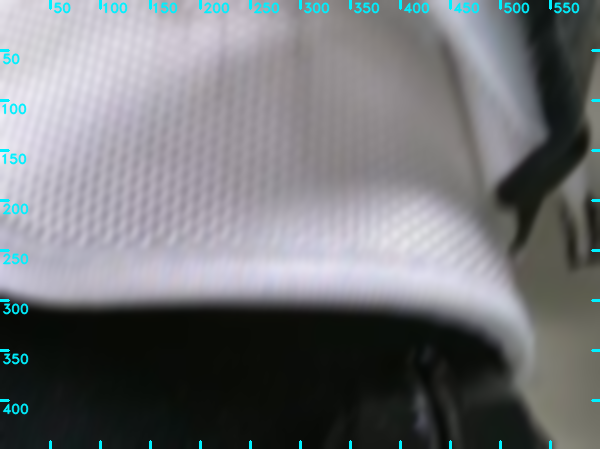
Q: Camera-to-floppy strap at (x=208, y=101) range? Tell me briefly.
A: Approximately 90 mm.
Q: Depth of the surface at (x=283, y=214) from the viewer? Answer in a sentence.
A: Its depth is about 83 mm.
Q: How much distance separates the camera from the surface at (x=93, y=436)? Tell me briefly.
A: Approximately 94 mm.
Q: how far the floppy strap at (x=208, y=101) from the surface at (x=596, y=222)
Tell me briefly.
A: Straight line: 98 mm.
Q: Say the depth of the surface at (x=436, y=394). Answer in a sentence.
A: It's roughly 77 mm from the lens.
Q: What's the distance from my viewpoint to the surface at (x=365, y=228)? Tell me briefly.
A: Roughly 83 mm.
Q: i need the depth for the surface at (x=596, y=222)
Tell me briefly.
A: Close to 156 mm.
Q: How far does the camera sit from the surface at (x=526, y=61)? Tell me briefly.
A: Estimated at 104 mm.
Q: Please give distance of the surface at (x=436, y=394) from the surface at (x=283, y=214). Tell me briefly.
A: Close to 25 mm.
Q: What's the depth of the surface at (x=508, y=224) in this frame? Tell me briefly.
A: 100 mm or so.
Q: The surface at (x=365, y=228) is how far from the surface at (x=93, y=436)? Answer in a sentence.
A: That's roughly 43 mm.
